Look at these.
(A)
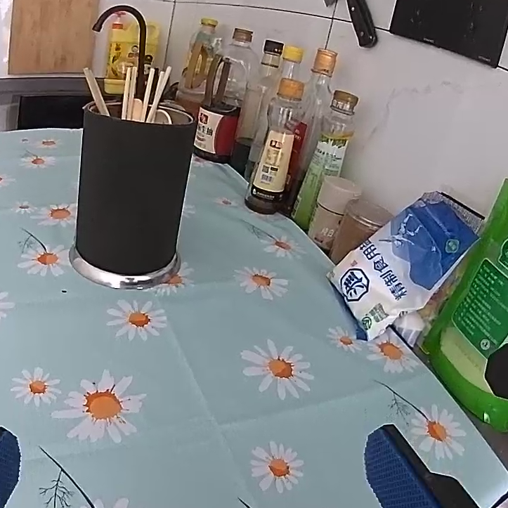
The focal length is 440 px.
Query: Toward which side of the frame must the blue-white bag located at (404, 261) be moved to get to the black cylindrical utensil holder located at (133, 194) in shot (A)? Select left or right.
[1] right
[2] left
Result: 2
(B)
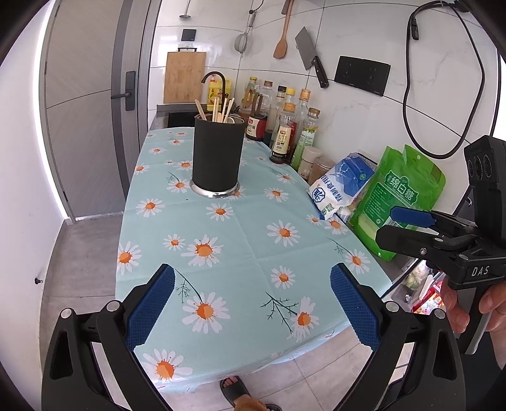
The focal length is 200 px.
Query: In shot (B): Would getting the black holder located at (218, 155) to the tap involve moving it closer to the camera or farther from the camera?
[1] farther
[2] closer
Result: 1
